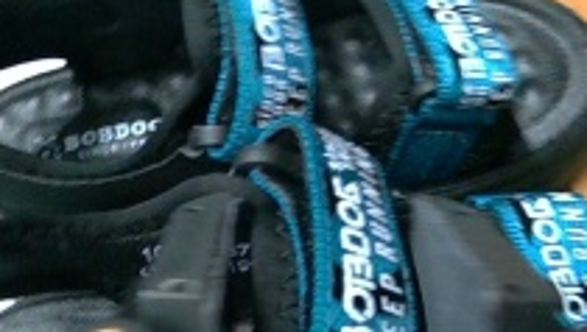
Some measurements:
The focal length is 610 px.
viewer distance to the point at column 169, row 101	0.174 m
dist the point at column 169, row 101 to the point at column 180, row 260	0.104 m
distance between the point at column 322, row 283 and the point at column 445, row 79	0.065 m
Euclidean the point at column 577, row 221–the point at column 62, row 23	0.129 m
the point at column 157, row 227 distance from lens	0.108 m
